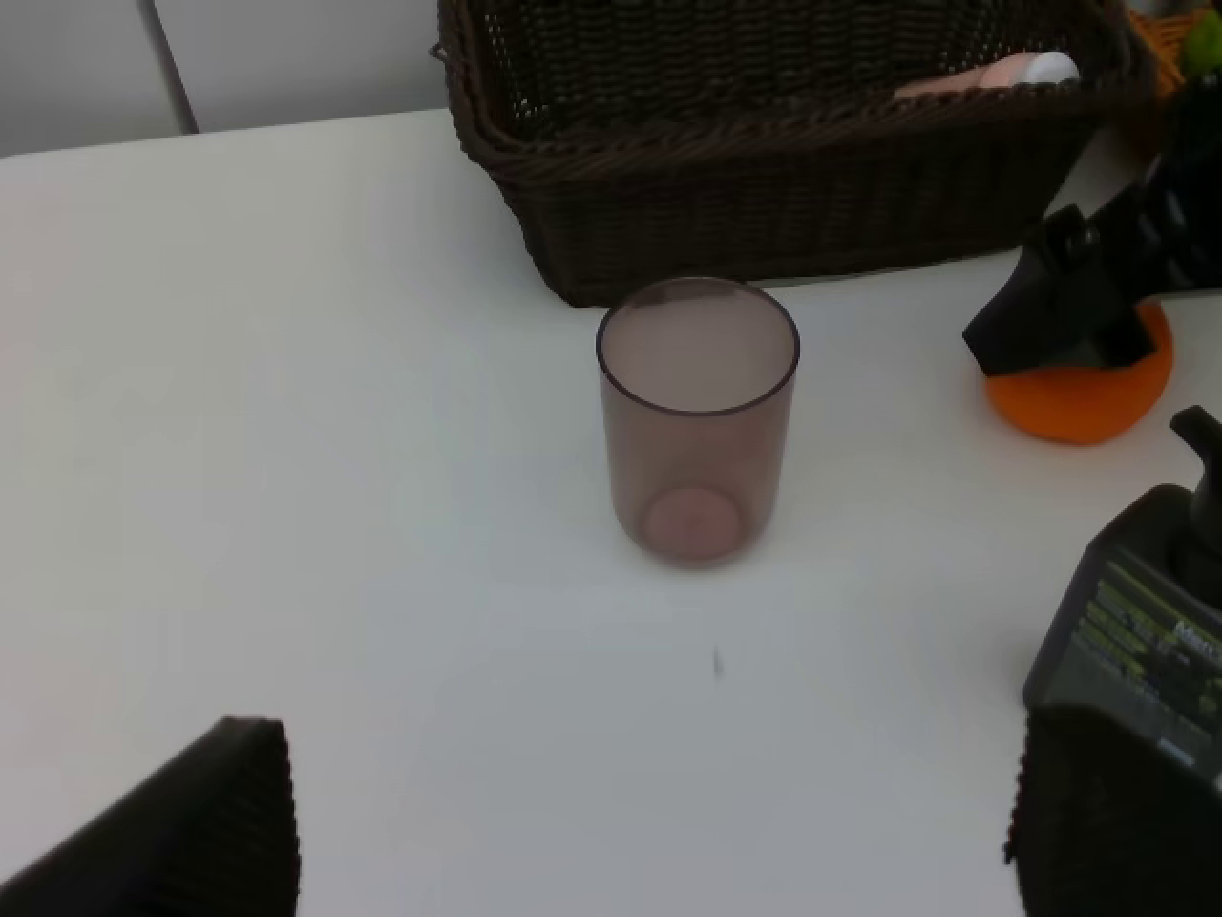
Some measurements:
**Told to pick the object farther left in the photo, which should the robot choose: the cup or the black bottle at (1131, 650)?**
the cup

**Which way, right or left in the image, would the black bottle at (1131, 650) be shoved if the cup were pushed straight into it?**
right

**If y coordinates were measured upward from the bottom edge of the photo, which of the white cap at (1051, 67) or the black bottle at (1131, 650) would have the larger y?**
the white cap

